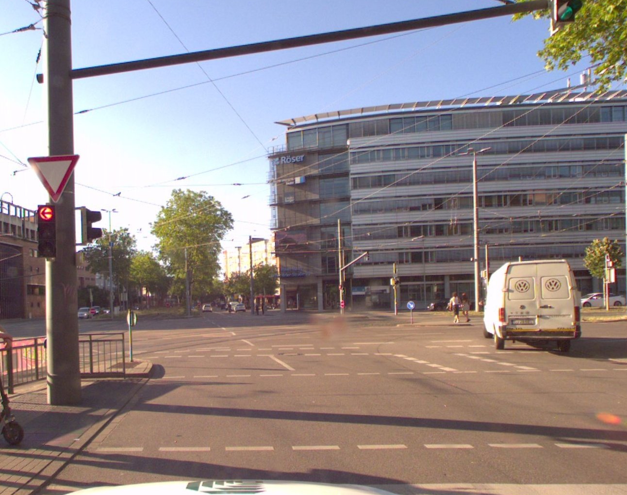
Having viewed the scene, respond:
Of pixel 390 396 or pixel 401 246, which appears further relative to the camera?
pixel 401 246

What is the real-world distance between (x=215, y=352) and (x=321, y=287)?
49371 mm

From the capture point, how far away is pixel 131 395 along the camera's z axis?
736 centimetres

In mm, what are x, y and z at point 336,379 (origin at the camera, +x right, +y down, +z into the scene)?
(386, 2578, 9397)

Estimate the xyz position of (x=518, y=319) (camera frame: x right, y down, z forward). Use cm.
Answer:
(543, 201, 1421)

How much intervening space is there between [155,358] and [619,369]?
36.6 feet

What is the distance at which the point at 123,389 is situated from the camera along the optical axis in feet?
25.9

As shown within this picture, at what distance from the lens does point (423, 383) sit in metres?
9.18

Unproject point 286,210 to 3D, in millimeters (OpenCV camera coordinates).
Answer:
(-4202, -4952, 65966)

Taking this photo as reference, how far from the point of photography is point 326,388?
326 inches

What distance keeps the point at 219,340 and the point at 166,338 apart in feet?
12.1

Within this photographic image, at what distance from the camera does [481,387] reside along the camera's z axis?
29.4 ft

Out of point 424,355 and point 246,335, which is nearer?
point 424,355

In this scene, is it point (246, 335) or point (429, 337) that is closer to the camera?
point (429, 337)

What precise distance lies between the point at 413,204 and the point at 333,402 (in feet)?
190

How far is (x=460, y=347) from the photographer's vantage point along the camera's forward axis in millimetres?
16164

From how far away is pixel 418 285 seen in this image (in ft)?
210

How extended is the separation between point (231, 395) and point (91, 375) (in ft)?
12.3

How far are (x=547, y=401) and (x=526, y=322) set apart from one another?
6.75 meters

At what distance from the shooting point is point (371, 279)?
64500 millimetres

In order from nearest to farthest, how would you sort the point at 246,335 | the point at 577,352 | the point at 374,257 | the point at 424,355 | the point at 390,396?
the point at 390,396 → the point at 424,355 → the point at 577,352 → the point at 246,335 → the point at 374,257

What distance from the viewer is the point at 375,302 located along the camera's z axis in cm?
6411

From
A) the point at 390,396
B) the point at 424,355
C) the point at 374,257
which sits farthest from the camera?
the point at 374,257
